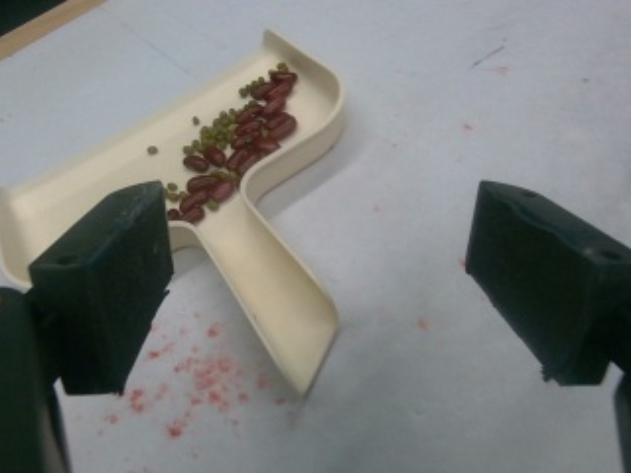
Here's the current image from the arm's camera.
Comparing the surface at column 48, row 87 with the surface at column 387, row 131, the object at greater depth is the surface at column 48, row 87.
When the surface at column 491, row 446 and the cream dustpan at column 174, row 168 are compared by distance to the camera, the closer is the surface at column 491, row 446.
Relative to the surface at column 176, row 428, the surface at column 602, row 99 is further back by 5 centimetres.
